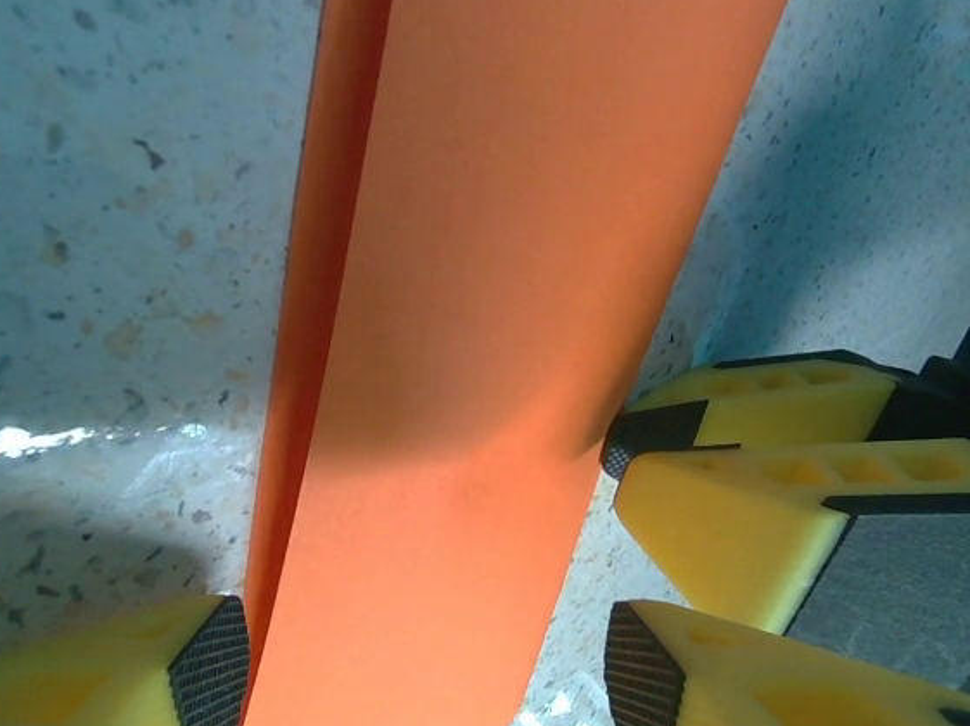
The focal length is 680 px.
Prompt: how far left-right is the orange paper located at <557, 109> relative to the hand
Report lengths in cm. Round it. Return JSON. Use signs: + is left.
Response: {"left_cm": -2}

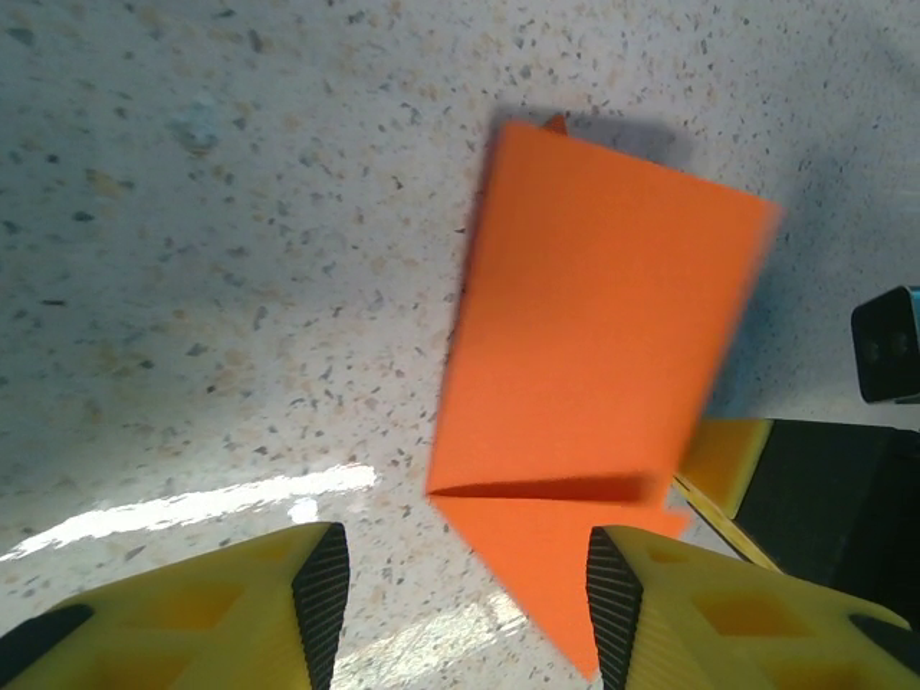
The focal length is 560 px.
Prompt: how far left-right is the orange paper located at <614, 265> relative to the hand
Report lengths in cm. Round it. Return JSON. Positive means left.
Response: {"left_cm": -4}

